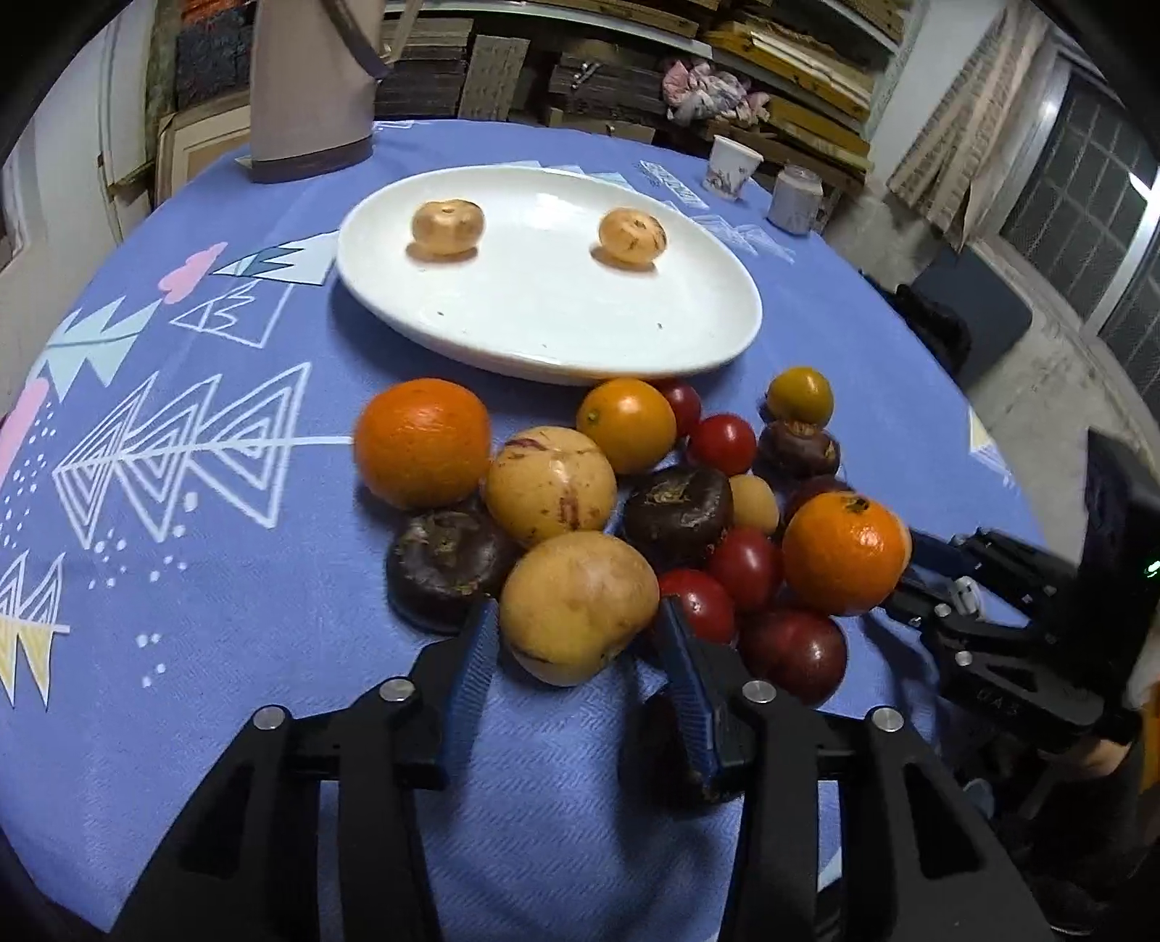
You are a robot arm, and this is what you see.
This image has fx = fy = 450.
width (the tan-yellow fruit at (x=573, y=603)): 4.3 cm
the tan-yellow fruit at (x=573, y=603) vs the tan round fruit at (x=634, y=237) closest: the tan-yellow fruit
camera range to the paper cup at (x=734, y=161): 44.7 cm
